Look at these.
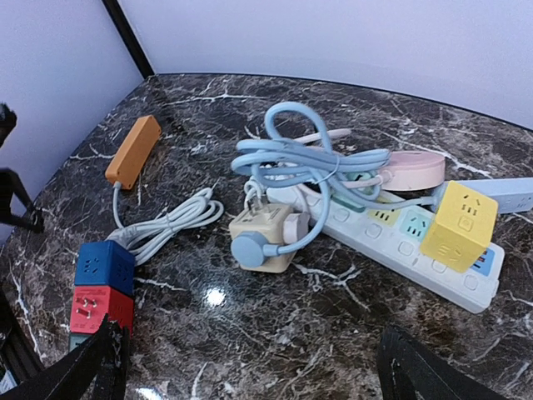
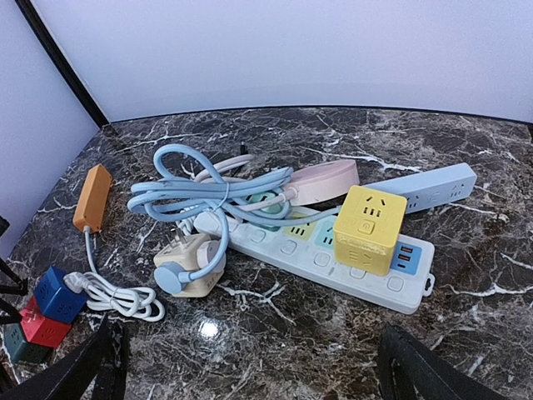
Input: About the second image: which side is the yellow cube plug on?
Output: Right
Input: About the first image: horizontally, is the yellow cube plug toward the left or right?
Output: Right
